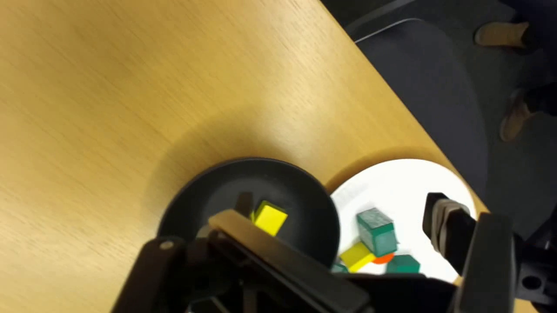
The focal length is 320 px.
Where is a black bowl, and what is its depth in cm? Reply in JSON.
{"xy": [279, 183], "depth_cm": 33.9}
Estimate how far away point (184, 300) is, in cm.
10.9
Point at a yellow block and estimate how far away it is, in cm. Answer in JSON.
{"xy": [357, 257], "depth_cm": 38.0}
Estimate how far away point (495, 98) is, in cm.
139.0
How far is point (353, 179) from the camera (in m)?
0.365
